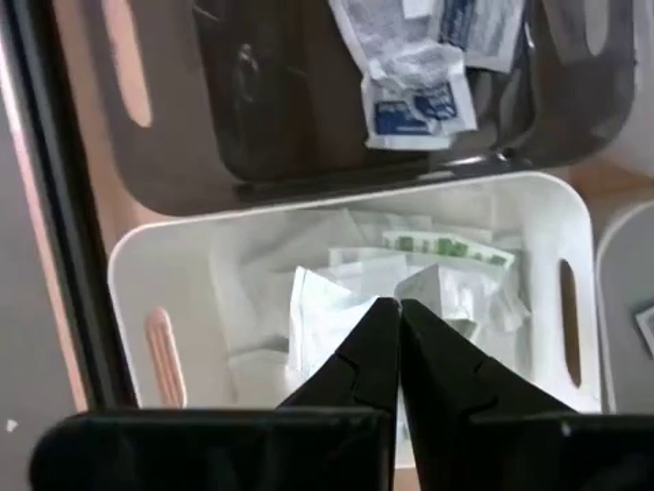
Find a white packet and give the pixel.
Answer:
[322,325]

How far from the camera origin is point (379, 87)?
0.734 ft

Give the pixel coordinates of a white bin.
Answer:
(552, 233)

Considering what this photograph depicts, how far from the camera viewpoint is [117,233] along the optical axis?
0.27 metres

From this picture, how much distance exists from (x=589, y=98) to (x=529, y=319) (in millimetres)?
116

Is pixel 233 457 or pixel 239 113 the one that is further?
pixel 239 113

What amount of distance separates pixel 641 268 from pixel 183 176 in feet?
0.82

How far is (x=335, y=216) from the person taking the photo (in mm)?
241

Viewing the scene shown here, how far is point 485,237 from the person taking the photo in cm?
22.7

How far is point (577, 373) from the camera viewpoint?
0.616 feet

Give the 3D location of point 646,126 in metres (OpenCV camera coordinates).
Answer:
(0.126, -0.047, 0.163)

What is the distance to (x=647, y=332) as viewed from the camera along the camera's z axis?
0.735ft

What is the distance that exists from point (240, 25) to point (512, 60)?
0.15m

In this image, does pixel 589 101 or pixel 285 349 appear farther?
pixel 285 349

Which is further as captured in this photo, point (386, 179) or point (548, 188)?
point (386, 179)

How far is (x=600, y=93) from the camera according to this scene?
15.9 centimetres

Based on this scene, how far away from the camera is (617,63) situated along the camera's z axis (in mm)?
151

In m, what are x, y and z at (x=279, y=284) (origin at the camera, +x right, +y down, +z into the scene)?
(-0.026, 0.022, 0.251)

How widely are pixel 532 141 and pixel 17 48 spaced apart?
0.28 metres
